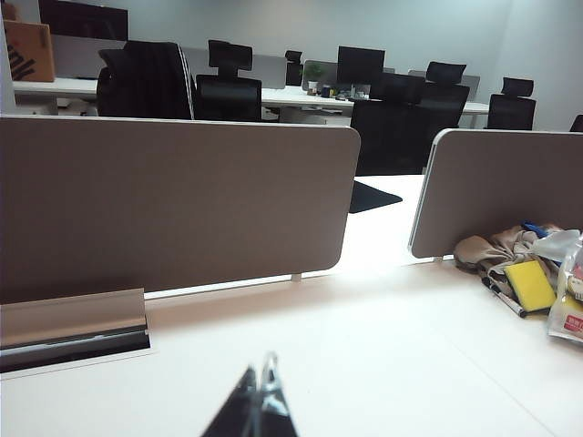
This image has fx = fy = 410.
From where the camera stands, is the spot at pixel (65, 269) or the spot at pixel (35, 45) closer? The spot at pixel (65, 269)
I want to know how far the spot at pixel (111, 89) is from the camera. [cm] 238.8 cm
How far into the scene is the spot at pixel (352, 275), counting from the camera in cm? 96.6 cm
